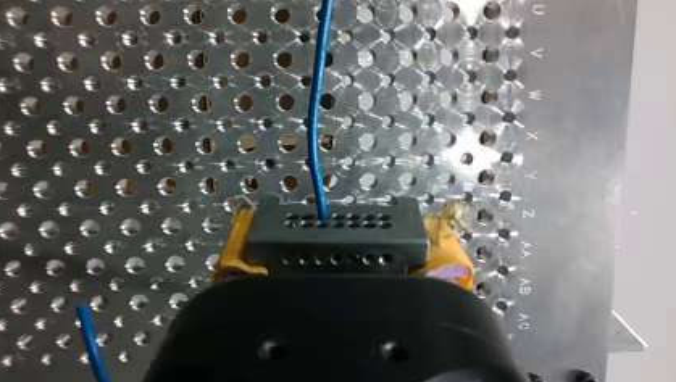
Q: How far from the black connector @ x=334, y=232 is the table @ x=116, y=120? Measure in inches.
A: 6.6
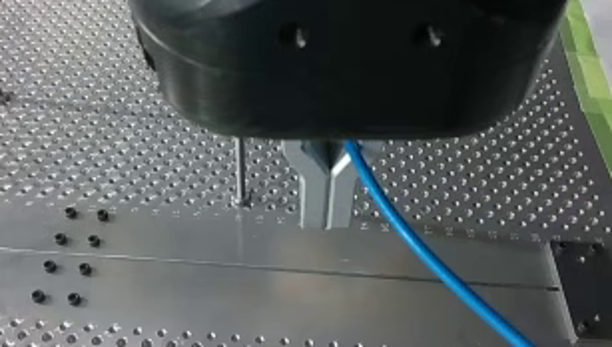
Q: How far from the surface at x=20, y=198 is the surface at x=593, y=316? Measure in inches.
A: 20.7
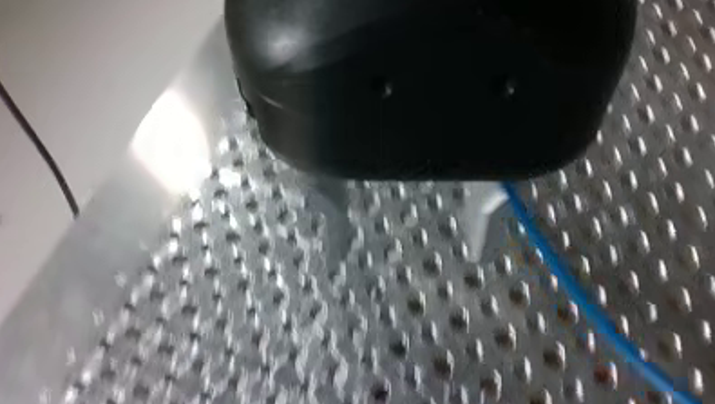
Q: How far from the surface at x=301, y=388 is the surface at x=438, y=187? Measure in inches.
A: 4.5
